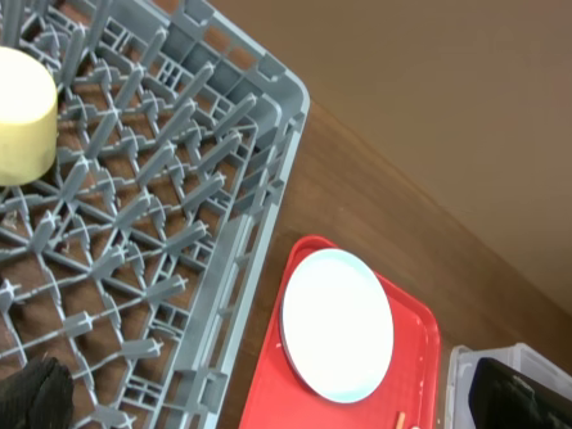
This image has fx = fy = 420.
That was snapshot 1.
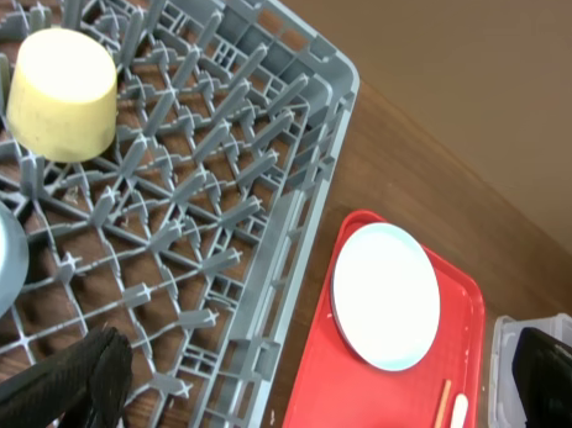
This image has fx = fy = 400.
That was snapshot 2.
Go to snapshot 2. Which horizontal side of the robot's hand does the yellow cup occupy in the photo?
left

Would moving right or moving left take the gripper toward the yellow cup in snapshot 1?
left

